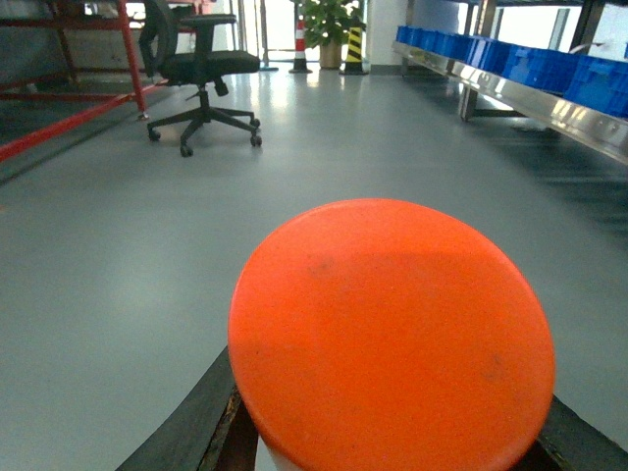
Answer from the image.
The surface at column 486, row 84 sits 197.2 centimetres from the camera.
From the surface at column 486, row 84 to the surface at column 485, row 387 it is 223.2 centimetres.
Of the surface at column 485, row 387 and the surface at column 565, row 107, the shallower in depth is the surface at column 485, row 387.
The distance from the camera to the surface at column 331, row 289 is 6.3 centimetres.
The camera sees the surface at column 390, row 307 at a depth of 6.2 centimetres.
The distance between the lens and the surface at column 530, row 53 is 164.2 centimetres.
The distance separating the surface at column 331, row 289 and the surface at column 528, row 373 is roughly 3.3 centimetres.
